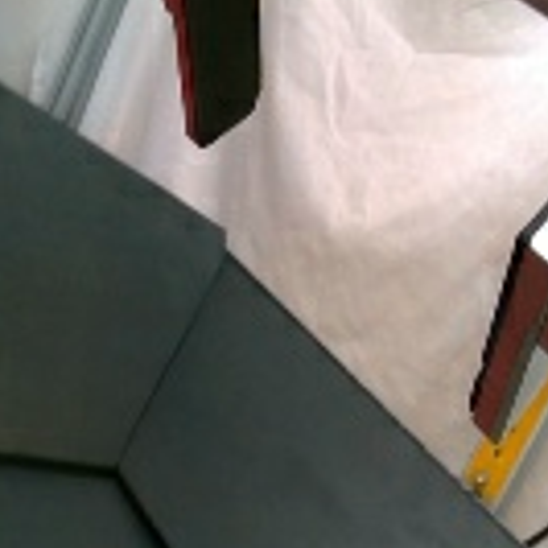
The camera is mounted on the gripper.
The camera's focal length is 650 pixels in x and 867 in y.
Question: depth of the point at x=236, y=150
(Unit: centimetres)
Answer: 82.5 centimetres

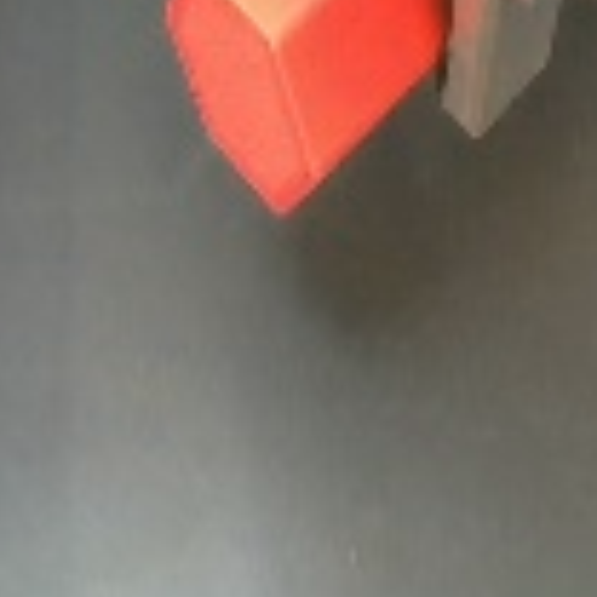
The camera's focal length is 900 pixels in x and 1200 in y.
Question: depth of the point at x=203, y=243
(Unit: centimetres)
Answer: 17.6 centimetres

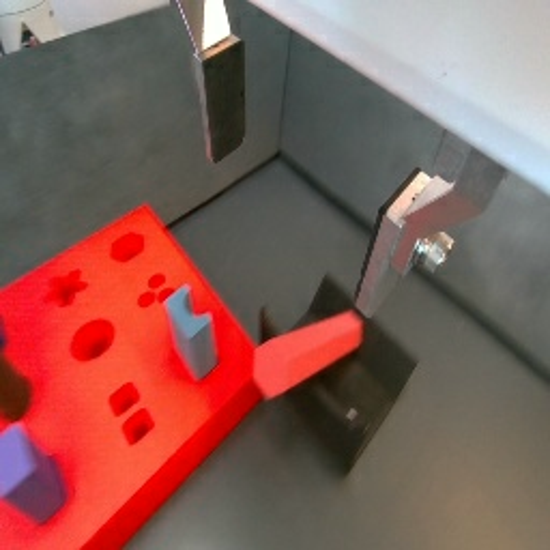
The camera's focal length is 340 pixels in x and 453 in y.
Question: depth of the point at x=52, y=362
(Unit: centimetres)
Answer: 30.6 centimetres

